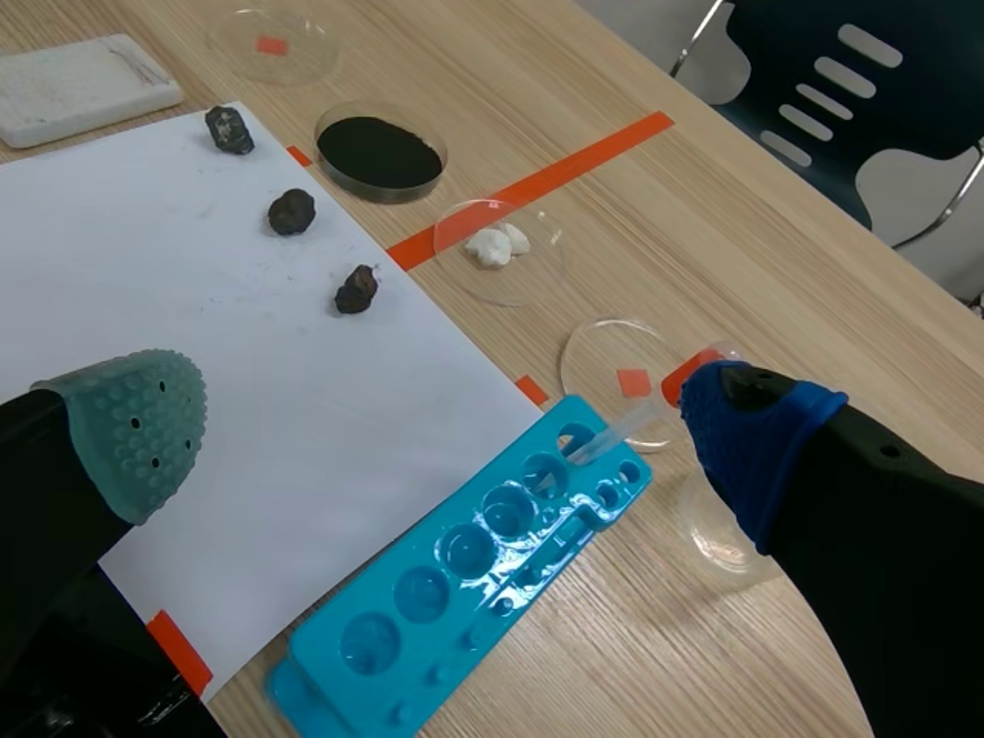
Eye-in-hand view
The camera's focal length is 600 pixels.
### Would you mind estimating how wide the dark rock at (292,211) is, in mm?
Something like 26 millimetres.

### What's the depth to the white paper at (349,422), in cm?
Approximately 30.4 centimetres.

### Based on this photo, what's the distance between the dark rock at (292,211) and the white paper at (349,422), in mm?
They're about 132 millimetres apart.

